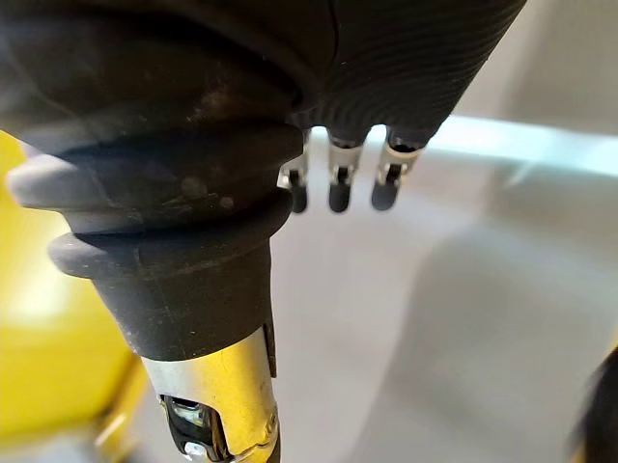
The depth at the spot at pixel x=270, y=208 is three inches.
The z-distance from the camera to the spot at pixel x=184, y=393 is three inches.
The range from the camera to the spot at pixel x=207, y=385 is three inches.
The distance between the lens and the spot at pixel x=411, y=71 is three inches.
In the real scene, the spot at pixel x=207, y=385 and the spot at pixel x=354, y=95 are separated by three inches, point to point.
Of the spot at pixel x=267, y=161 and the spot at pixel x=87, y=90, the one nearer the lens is the spot at pixel x=87, y=90.
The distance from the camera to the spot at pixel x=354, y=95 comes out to three inches.
